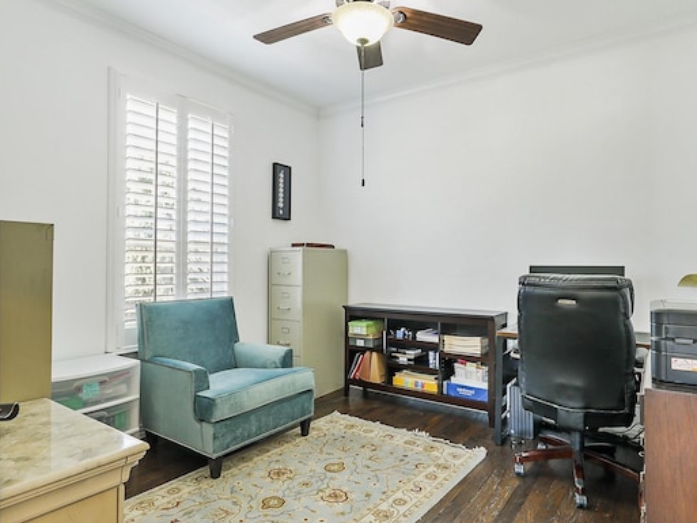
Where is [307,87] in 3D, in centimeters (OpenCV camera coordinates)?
(-37, -161, 414)

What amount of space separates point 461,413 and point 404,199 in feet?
6.37

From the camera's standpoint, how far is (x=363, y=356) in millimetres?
3947

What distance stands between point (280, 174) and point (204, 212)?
934 millimetres

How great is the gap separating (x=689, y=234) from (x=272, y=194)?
3.30 meters

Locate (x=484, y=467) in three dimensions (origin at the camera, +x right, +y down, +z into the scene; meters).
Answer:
(0.81, 1.22, 2.58)

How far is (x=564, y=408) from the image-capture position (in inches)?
86.4

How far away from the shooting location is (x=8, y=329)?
1.42 meters

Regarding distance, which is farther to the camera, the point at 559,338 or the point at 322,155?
the point at 322,155

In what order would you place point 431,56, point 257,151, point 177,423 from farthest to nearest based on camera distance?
point 257,151, point 431,56, point 177,423

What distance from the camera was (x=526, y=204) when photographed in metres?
3.46

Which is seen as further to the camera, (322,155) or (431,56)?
(322,155)

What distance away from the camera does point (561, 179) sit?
3305 mm

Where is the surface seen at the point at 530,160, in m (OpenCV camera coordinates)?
(1.45, -0.80, 3.45)

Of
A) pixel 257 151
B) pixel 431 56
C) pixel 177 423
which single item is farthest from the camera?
pixel 257 151

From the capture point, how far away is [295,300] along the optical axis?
13.0ft

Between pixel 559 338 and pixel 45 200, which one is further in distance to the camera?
pixel 45 200

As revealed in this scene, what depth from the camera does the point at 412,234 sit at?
4.08m

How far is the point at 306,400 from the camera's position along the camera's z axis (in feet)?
10.0

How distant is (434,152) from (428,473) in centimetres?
263

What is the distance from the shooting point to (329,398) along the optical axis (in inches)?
157

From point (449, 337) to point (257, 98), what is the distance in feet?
8.86

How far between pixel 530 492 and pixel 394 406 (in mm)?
1542
